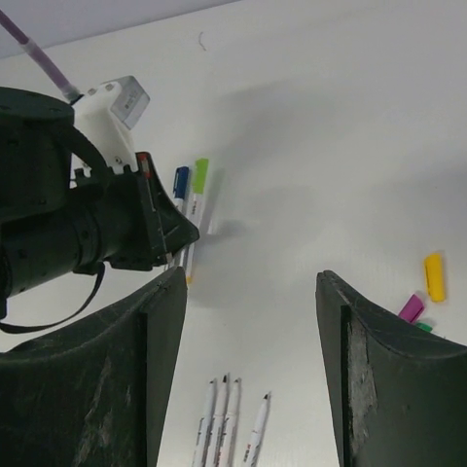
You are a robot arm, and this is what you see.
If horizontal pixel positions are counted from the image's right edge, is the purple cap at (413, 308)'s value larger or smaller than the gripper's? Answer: Smaller
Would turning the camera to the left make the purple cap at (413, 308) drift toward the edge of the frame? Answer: Yes
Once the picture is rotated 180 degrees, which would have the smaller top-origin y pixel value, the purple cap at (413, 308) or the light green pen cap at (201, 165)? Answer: The purple cap
